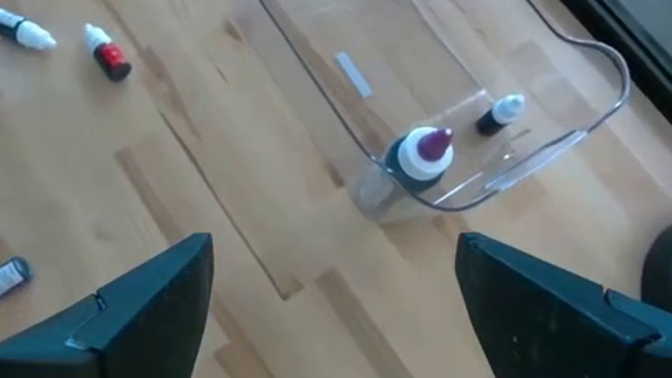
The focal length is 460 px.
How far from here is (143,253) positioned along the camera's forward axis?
1.014 ft

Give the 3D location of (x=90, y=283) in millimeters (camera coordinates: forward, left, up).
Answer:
(297, 163, -62)

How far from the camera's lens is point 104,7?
352mm

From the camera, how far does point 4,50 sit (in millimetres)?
327

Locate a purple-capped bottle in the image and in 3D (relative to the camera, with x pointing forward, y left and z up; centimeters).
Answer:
(421, 151), at (25.4, -4.5, 2.0)

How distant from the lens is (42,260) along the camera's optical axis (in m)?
0.295

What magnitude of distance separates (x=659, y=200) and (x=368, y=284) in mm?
258

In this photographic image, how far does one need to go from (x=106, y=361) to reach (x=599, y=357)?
0.217 feet

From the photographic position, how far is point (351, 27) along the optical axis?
0.389 metres

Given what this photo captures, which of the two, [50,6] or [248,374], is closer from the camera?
[248,374]

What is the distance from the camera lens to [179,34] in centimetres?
35.7

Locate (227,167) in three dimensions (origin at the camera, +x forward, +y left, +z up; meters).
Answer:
(0.337, 0.080, 0.016)

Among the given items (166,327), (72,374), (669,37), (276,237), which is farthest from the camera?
(669,37)

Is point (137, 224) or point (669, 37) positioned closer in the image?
point (137, 224)

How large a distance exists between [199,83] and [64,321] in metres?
0.310

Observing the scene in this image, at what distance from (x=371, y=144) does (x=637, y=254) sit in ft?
0.741

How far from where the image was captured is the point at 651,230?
1.281ft

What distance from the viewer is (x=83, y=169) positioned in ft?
1.036
